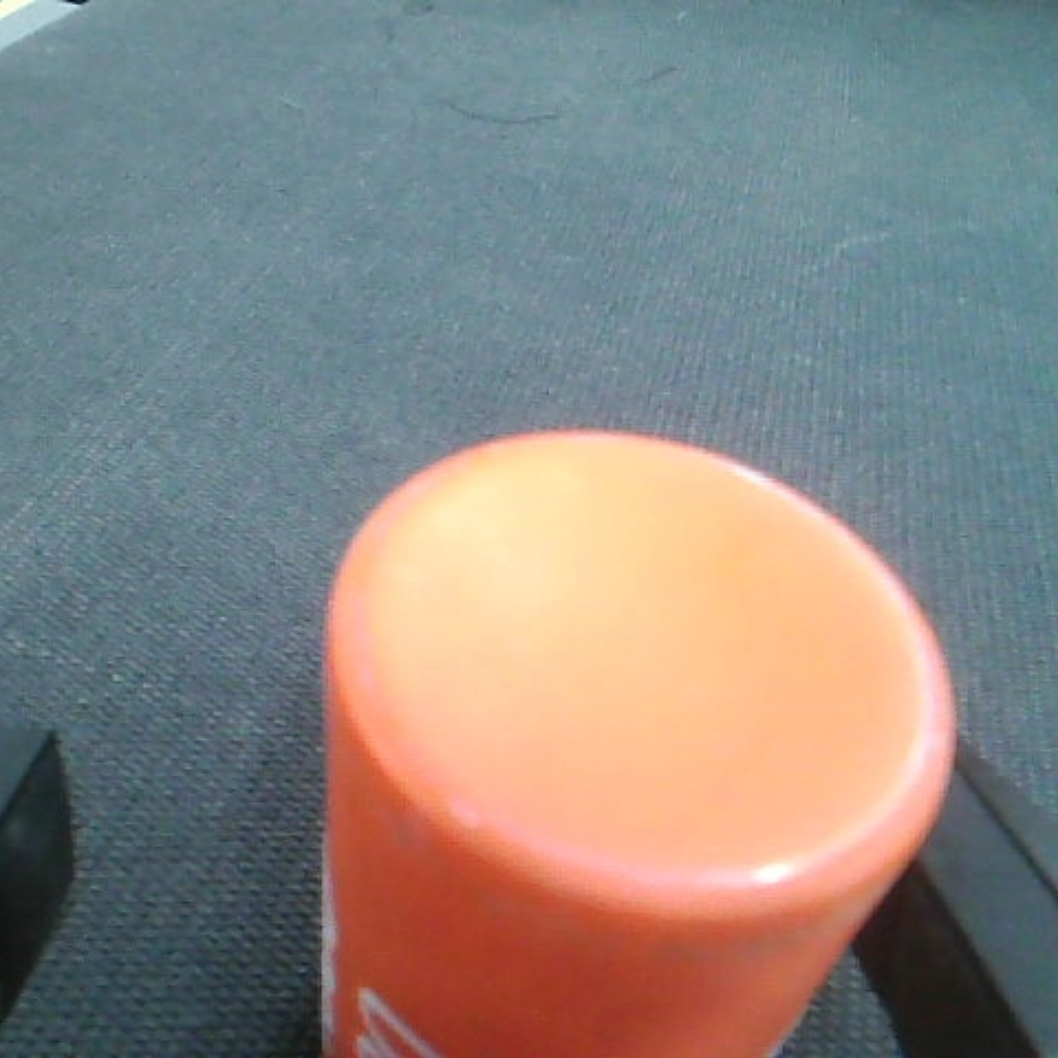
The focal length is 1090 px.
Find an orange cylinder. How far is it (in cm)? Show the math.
Position in the image: (644, 726)
Edge pixels: (329, 745), (953, 745)
Size in pixels = 953 - 329 = 624 px
Actual size: about 4.1 cm
Distance = focal length * actual size / size in pixels = 1090 * 4.1 / 624 = 7.2 cm
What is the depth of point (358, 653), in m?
0.073
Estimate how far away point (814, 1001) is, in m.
0.132
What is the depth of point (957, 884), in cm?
8.0
